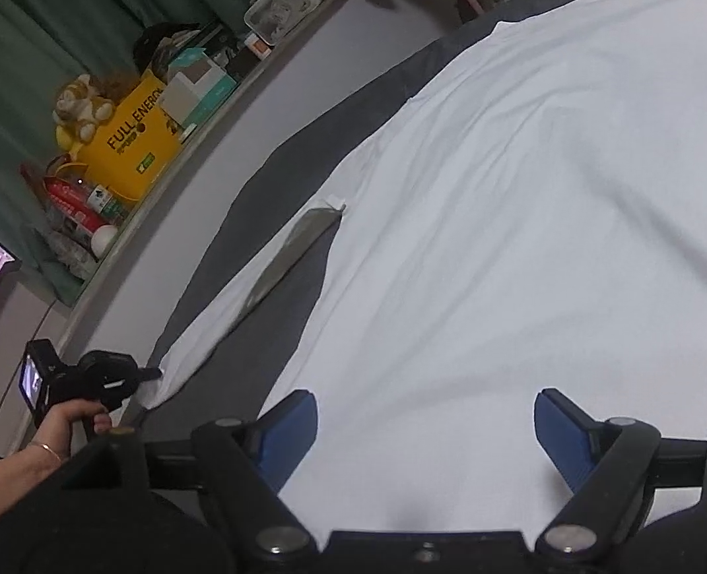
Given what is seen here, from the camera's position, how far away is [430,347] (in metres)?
0.276

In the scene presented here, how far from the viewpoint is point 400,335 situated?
0.993 ft

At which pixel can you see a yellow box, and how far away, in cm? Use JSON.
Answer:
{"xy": [133, 135], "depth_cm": 113.4}

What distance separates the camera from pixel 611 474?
0.068 metres

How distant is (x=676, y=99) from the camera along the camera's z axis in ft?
0.766

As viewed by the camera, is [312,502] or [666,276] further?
[312,502]

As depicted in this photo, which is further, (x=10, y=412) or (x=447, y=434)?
(x=10, y=412)

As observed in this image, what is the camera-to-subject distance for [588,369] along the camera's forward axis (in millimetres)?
192

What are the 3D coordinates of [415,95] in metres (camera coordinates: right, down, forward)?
(0.070, -0.233, 0.568)

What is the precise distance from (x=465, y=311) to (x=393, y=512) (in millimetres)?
116

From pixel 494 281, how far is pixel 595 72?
19.1cm

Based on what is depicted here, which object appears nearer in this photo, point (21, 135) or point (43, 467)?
point (43, 467)

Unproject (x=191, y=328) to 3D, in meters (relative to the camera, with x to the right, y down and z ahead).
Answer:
(-0.218, 0.054, 0.639)

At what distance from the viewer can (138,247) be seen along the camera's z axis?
0.796m

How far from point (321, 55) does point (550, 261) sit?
111.9 cm

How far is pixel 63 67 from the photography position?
1.239 metres

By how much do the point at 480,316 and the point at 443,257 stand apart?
6.7 cm

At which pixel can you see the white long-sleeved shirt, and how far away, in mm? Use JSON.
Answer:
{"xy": [616, 194], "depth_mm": 232}

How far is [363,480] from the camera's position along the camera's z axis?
0.836 ft
